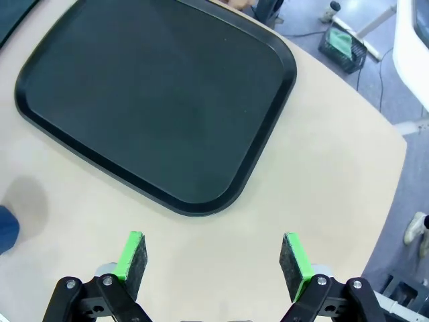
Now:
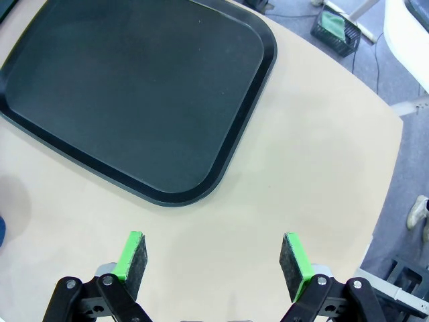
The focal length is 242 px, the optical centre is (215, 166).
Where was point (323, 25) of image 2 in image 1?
[331, 42]
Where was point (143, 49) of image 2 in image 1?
[170, 62]
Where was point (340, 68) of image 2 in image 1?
[352, 91]
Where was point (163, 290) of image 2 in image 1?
[178, 295]
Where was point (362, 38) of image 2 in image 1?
[368, 56]
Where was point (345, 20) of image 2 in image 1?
[352, 37]
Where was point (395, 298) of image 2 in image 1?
[390, 312]
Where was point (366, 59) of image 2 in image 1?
[370, 76]
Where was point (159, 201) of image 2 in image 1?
[181, 210]
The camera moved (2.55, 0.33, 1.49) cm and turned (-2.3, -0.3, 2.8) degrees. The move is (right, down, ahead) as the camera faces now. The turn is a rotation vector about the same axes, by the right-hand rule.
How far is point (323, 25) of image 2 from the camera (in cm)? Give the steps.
In image 1: (331, 42)
Lens distortion: too large to triangulate
Estimated depth ~ 116.9 cm
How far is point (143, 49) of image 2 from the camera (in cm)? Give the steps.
In image 1: (170, 62)
Lens distortion: too large to triangulate
Estimated depth ~ 26.4 cm
